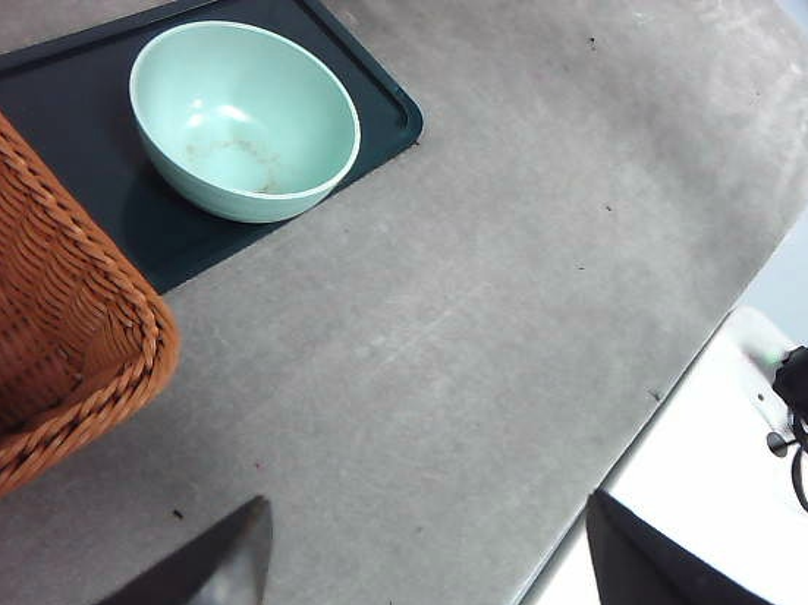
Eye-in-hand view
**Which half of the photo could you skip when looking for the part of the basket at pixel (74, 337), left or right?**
right

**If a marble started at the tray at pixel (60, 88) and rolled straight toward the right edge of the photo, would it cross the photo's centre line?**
yes

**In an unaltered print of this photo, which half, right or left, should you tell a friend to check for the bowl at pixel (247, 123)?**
left

